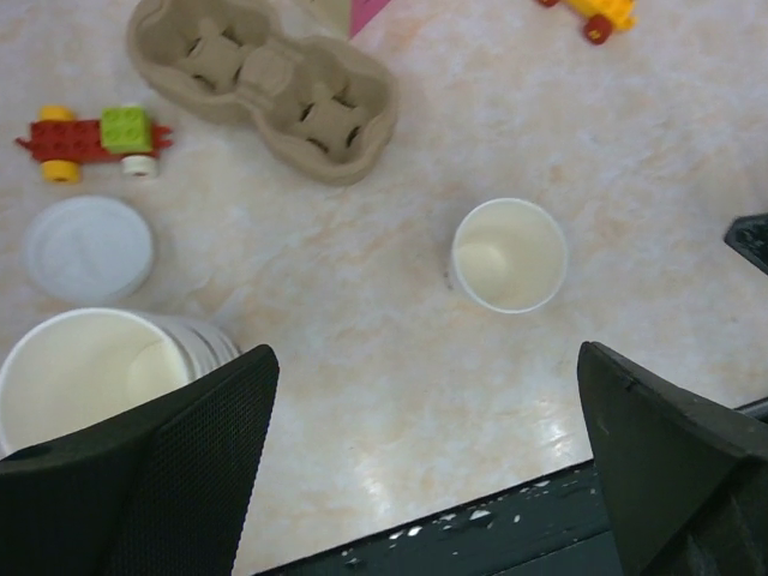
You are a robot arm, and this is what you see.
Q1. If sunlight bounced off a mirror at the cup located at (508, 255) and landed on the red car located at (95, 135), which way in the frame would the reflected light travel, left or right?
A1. Left

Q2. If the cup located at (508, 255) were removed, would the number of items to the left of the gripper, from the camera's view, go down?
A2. No

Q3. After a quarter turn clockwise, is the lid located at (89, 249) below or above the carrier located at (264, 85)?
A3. Above

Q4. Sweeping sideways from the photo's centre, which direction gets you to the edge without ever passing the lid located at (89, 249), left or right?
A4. Right

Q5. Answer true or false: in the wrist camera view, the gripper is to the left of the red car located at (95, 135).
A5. False

